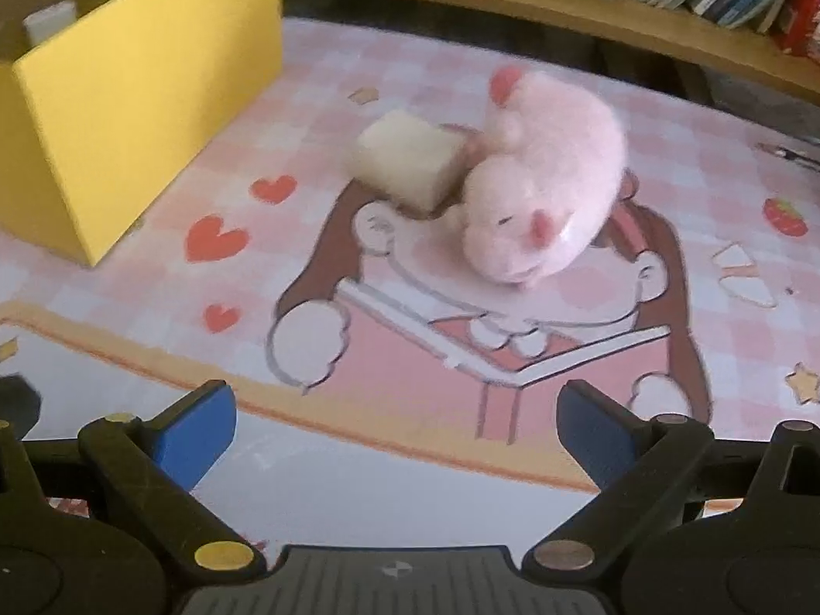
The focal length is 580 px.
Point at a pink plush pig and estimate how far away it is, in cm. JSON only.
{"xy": [540, 183], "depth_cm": 24.7}
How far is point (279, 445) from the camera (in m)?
0.217
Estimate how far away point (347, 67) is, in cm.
41.5
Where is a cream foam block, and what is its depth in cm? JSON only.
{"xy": [407, 161], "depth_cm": 30.2}
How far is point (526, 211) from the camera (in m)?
0.245
